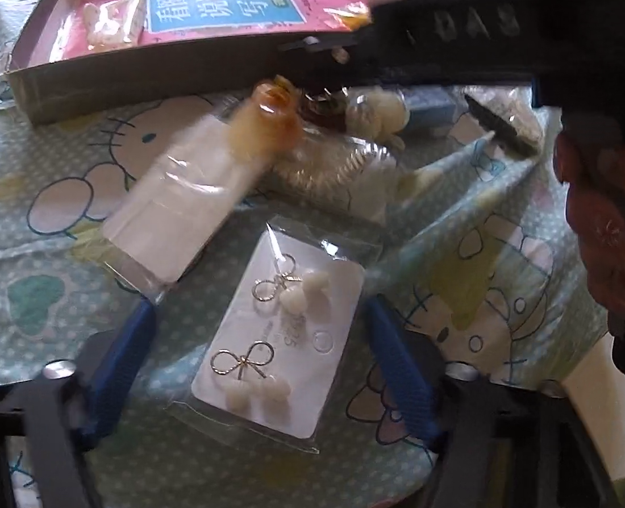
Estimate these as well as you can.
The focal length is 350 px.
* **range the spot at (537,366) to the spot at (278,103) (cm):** 18
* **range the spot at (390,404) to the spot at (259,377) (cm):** 7
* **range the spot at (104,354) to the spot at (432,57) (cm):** 12
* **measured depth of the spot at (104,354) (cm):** 8
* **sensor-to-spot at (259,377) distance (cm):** 10
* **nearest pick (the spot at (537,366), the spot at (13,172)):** spot at (13,172)
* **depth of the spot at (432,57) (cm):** 8
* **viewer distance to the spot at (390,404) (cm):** 14
